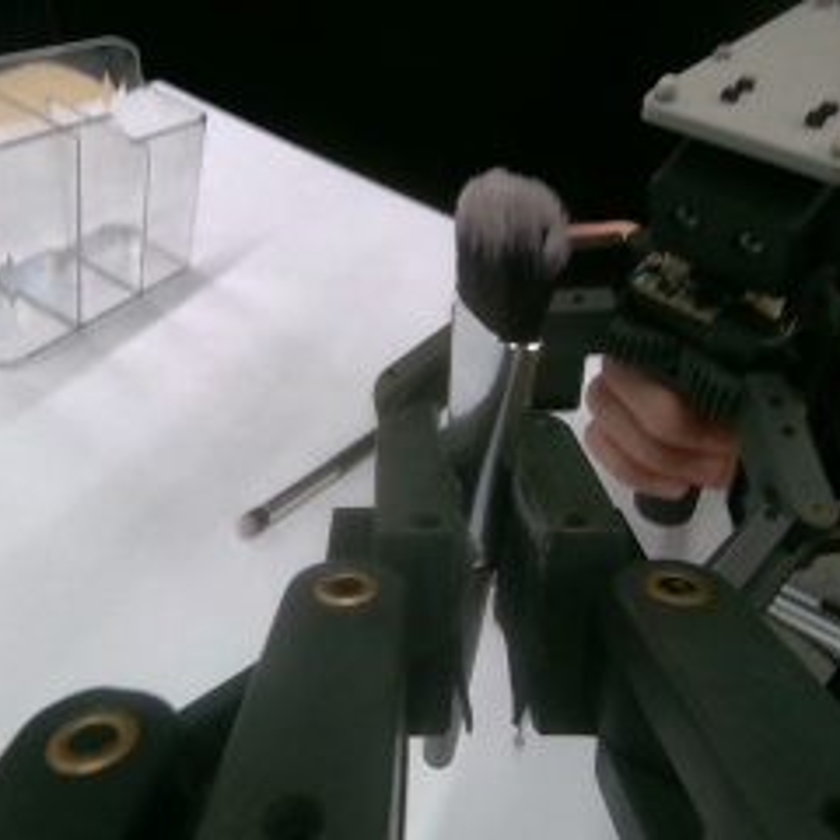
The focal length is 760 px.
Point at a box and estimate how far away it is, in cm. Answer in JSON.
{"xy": [43, 152], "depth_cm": 28.1}
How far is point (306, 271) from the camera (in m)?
0.443
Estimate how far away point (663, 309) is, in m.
0.217
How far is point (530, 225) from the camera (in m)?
0.075
